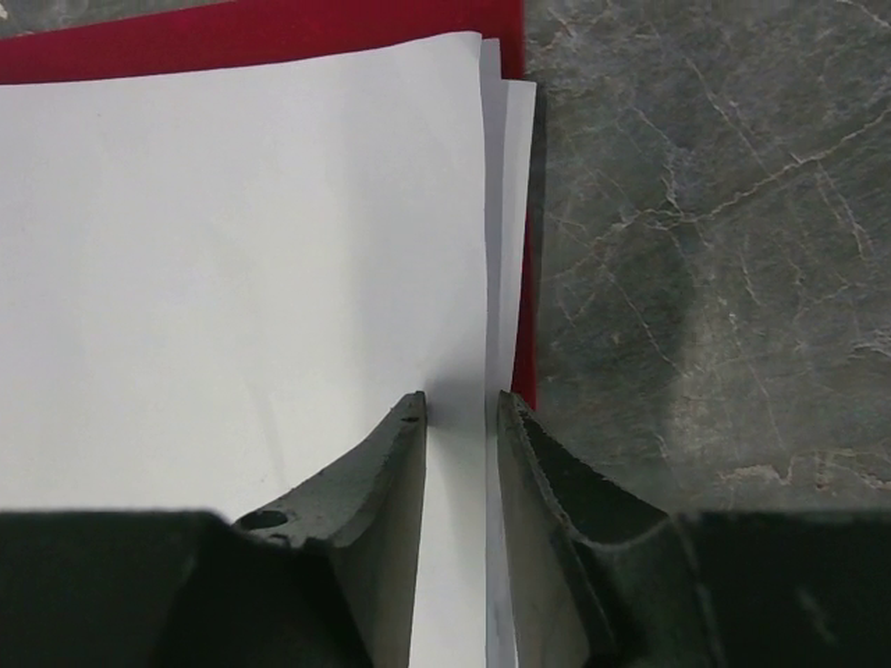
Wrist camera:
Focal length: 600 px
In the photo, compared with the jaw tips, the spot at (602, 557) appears lower.
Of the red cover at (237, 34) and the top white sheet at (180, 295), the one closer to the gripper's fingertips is the top white sheet.
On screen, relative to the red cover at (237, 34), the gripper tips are lower.
